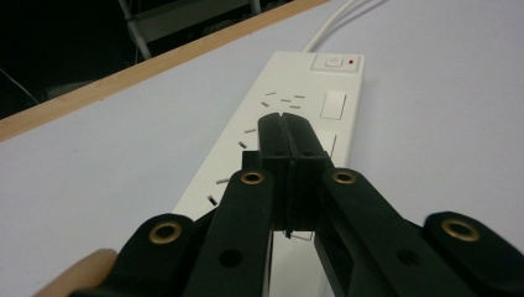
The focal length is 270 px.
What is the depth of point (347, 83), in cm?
21.5
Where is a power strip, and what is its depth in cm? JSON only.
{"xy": [308, 83], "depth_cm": 22.2}
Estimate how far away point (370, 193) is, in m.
0.07
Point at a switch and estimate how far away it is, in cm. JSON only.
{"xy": [335, 95], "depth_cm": 20.5}
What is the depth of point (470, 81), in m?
0.23
